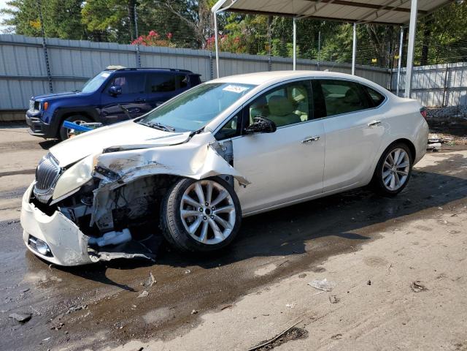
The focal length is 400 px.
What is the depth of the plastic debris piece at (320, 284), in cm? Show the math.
Endpoints: (307, 284), (333, 284)
Real size ≈ 21.7 cm
Size in pixels = 333 − 307 = 26 px
Distance from the camera = focal length × real size ÷ size in pixels = 400 × 21.7 ÷ 26 = 333.8 cm
